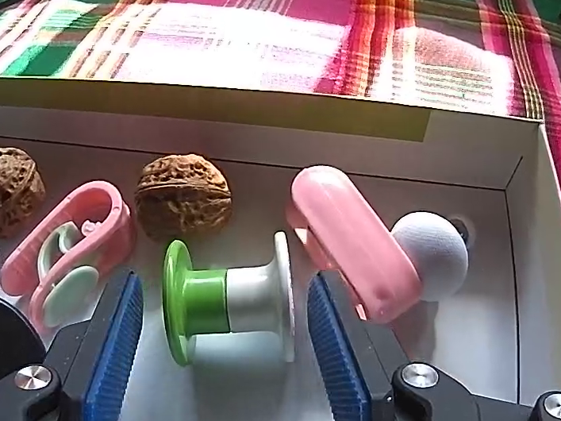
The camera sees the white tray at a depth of 4.7 in.
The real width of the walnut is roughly 1.1 in.
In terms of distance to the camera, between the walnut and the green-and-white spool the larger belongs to the walnut.
